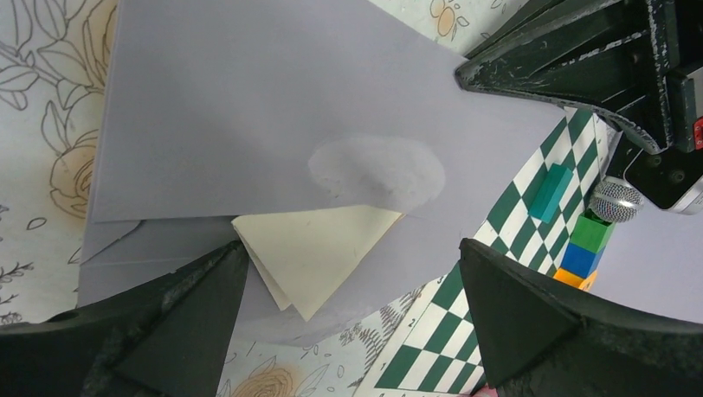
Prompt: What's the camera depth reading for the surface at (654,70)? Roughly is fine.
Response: 0.17 m

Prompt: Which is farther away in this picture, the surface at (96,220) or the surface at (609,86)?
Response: the surface at (609,86)

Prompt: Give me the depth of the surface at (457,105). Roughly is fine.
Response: 0.21 m

